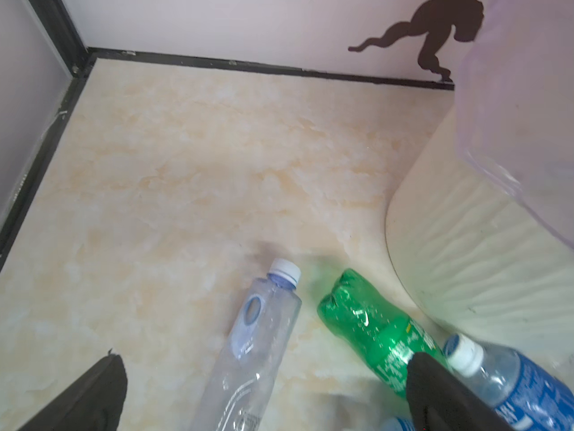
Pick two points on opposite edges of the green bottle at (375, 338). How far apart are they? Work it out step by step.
Real size ~ 5.5 cm
Opposite edges: (359, 355), (402, 311)
Size in the image = sqrt((402 - 359)**2 + (355 - 311)**2) = 62 px
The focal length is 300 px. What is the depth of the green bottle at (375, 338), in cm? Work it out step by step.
Depth = focal length * real size / size in the image = 300 * 5.5 / 62 = 26.6 cm
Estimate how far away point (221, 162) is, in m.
0.408
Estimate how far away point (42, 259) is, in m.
0.336
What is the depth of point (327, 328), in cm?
32.1
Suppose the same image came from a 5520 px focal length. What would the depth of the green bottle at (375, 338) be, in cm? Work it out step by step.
Depth = focal length * real size / size in the image = 5520 * 5.5 / 62 = 489.7 cm
